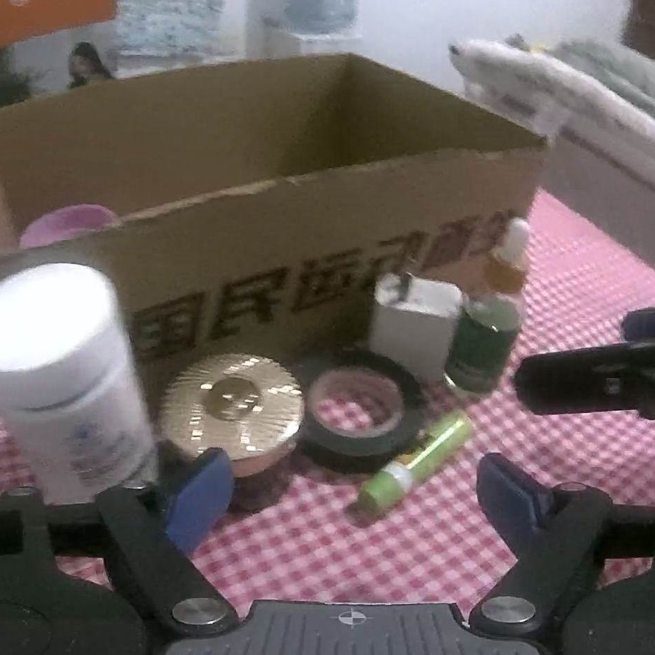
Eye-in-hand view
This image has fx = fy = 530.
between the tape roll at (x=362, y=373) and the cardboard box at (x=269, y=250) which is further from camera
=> The tape roll.
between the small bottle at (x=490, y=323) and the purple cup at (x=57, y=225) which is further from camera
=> The purple cup.
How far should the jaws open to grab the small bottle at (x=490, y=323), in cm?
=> Around 2.6 cm.
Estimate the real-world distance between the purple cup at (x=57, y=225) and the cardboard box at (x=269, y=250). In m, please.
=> Around 0.214 m.
